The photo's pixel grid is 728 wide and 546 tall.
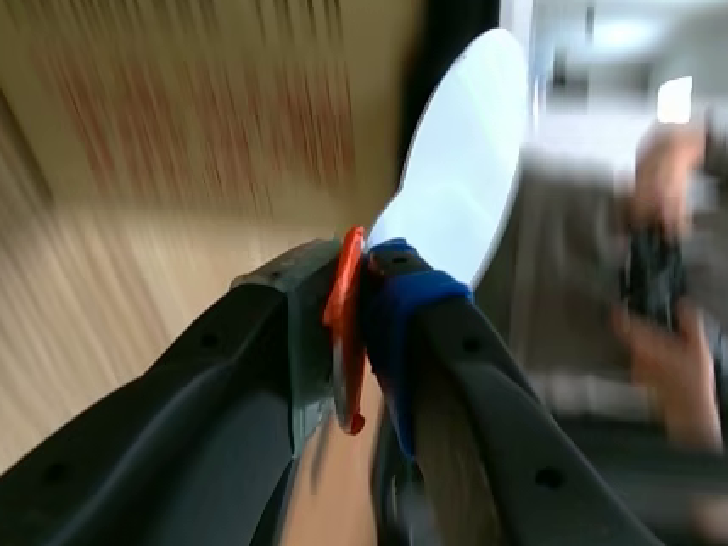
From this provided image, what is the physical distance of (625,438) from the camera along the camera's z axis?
0.740m

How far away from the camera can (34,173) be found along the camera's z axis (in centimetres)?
18.9

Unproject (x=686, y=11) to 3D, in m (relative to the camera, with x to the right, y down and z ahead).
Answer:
(1.095, -0.892, 2.126)

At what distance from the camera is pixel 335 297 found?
4.32 inches

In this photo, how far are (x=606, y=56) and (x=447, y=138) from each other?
7.780 ft

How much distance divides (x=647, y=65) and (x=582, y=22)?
0.271 m

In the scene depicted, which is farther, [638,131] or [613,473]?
[638,131]

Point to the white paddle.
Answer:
[465, 156]

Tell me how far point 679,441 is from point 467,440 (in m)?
0.769

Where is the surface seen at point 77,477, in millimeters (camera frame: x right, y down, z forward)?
(-27, 19, 65)

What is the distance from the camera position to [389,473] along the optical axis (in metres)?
0.763

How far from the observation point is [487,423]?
0.237 ft

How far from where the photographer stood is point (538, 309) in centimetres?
97.8

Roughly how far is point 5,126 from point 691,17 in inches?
96.08

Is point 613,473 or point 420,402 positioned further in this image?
point 613,473

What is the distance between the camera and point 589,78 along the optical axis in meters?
2.284

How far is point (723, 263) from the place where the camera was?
0.864 m

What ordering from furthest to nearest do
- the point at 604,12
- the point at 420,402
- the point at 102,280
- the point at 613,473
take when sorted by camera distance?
the point at 604,12, the point at 613,473, the point at 102,280, the point at 420,402
